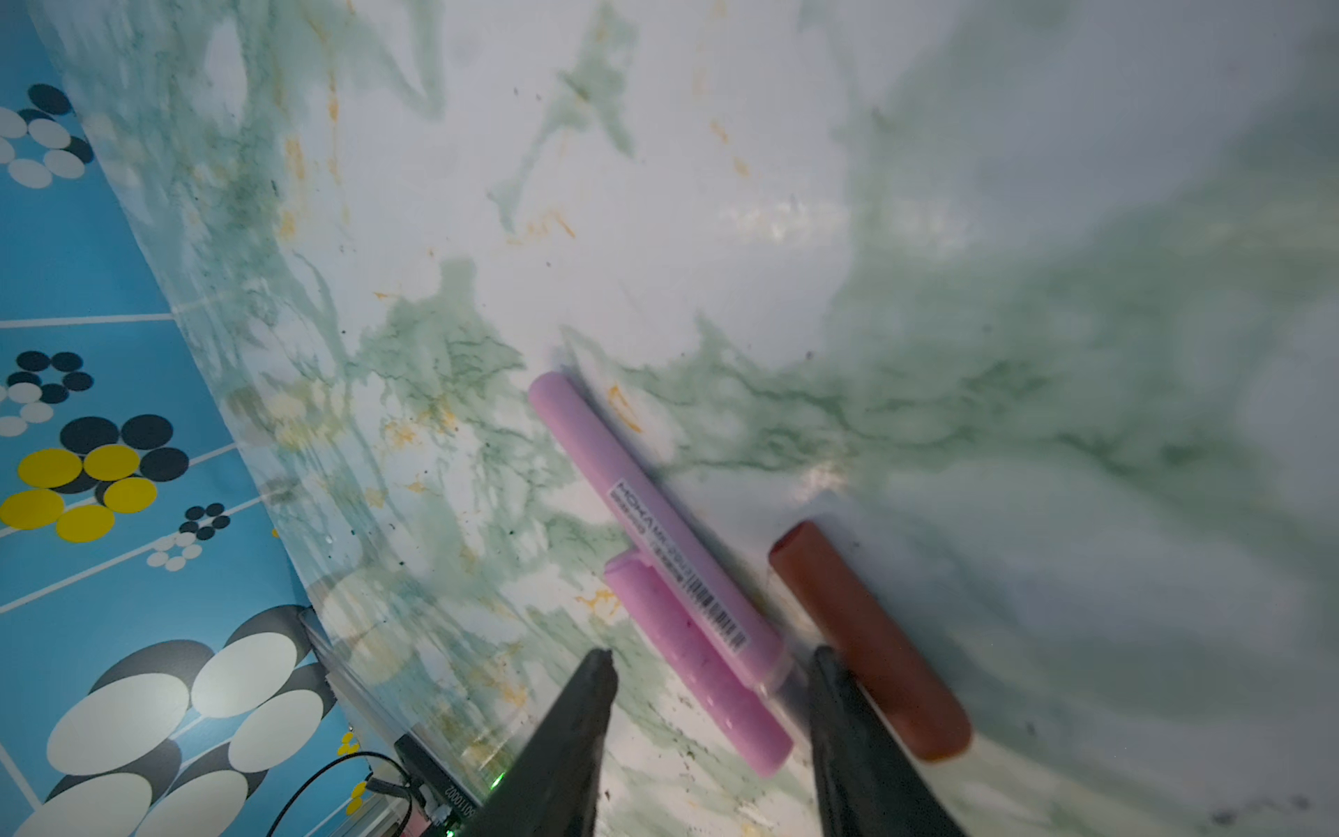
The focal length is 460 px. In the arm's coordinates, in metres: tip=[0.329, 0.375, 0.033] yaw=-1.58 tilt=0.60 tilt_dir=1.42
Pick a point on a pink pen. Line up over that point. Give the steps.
Pink pen: pixel (741, 635)
Going straight down, the gripper lands at: (722, 646)
Error right in the image ≈ 0.003 m
Error up in the image ≈ 0.003 m
Image right, in the arm's axes = (cos(yaw), sin(yaw)) = (cos(-1.58), sin(-1.58)) = (-0.009, -1.000)
Image up, in the arm's axes = (-sin(yaw), cos(yaw)) = (1.000, -0.009)
Move = error right * image right + error up * image up = 0.003 * (-0.009, -1.000) + 0.003 * (1.000, -0.009) = (0.003, -0.003) m
Target = tip + move = (0.329, 0.375) + (0.003, -0.003) = (0.332, 0.372) m
Distance to move = sqrt(0.003^2 + (-0.003)^2) = 0.004 m
Lined up before the move (within 0.02 m)? 0.004 < 0.02, so yes
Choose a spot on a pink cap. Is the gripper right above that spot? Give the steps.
Pink cap: pixel (732, 704)
Going straight down, the gripper lands at: (722, 646)
Error right in the image ≈ 0.001 m
Error up in the image ≈ -0.018 m
Image right, in the arm's axes = (cos(yaw), sin(yaw)) = (cos(-1.58), sin(-1.58)) = (-0.009, -1.000)
Image up, in the arm's axes = (-sin(yaw), cos(yaw)) = (1.000, -0.009)
Move = error right * image right + error up * image up = 0.001 * (-0.009, -1.000) + (-0.018) * (1.000, -0.009) = (-0.018, -0.001) m
Target = tip + move = (0.329, 0.375) + (-0.018, -0.001) = (0.311, 0.374) m
Distance to move = sqrt((-0.018)^2 + (-0.001)^2) = 0.018 m
Lined up (within 0.02 m)? 0.018 < 0.02, so yes
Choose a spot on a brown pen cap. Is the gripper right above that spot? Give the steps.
Brown pen cap: pixel (923, 710)
Going straight down, the gripper lands at: (722, 646)
Error right in the image ≈ 0.038 m
Error up in the image ≈ 0.005 m (as if seen from straight overhead; perspective puts the point's pixel below the landing spot)
Image right, in the arm's axes = (cos(yaw), sin(yaw)) = (cos(-1.58), sin(-1.58)) = (-0.009, -1.000)
Image up, in the arm's axes = (-sin(yaw), cos(yaw)) = (1.000, -0.009)
Move = error right * image right + error up * image up = 0.038 * (-0.009, -1.000) + 0.005 * (1.000, -0.009) = (0.005, -0.038) m
Target = tip + move = (0.329, 0.375) + (0.005, -0.038) = (0.334, 0.337) m
Distance to move = sqrt(0.005^2 + (-0.038)^2) = 0.038 m
Lined up (within 0.02 m)? 0.038 >= 0.02, so no
